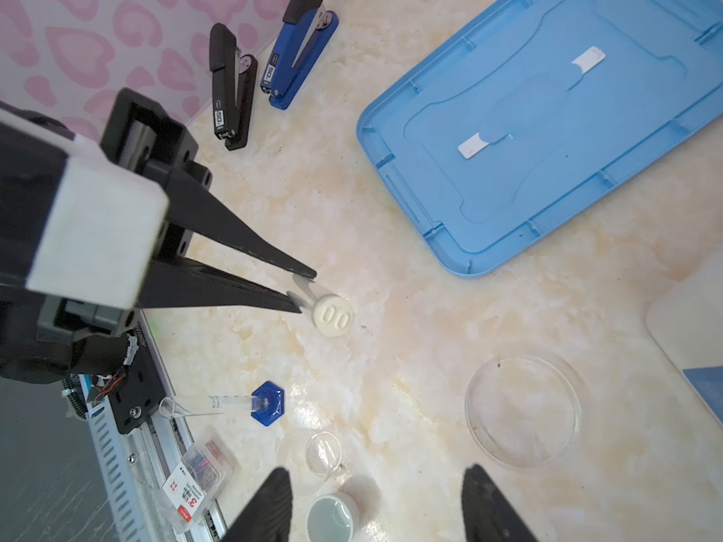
If the petri dish seen at (x=521, y=399) had to be moved to sit on the centre marker, should it go left or right?
Options: left | right
-> left
If air were blown at the petri dish seen at (x=521, y=399) from the photo's middle outward, which way would the petri dish seen at (x=521, y=399) be pushed, right or left?
Options: right | left
-> right
